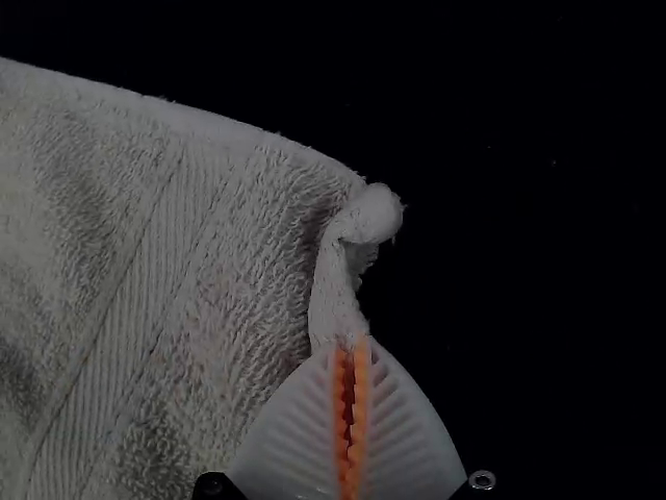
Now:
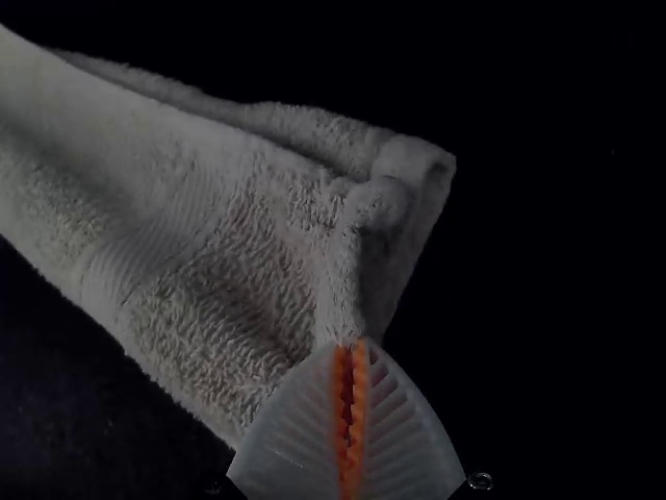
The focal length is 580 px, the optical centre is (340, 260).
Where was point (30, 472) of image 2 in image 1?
out of view
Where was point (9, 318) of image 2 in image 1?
out of view
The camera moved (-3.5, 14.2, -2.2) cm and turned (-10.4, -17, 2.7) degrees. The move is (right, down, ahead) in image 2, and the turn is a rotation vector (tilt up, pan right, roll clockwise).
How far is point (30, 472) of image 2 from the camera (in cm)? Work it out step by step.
In image 1: out of view, so can't triangulate
Estimated depth ≈ 23.9 cm
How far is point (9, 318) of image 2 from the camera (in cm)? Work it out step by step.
In image 1: out of view, so can't triangulate
Estimated depth ≈ 25.6 cm
